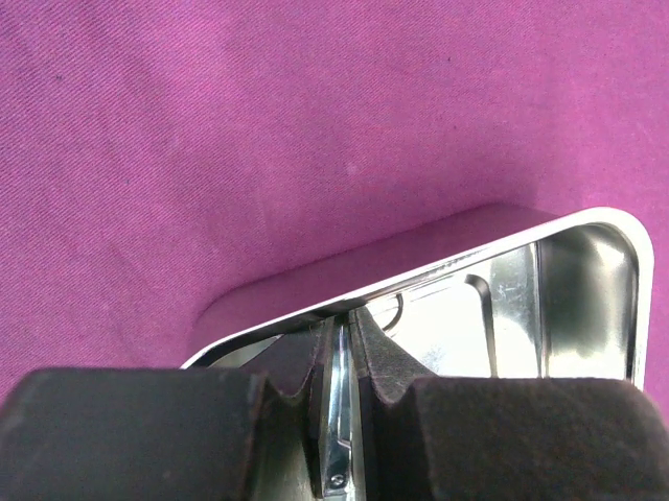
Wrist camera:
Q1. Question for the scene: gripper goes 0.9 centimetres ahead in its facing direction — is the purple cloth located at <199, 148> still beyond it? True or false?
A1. True.

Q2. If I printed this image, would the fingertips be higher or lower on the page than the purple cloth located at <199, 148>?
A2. The fingertips are lower in the image.

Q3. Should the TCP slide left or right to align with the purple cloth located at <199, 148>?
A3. For the purple cloth located at <199, 148>, it's left.

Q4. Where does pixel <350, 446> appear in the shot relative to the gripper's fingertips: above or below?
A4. Pixel <350, 446> appears below the gripper's fingertips in the shot.

